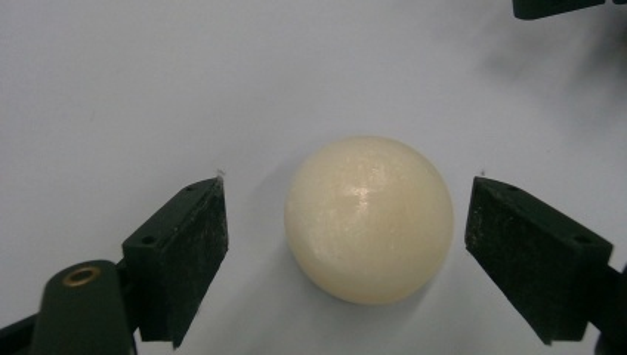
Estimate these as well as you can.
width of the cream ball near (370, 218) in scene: 2.5 inches
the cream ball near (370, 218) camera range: 4.6 inches
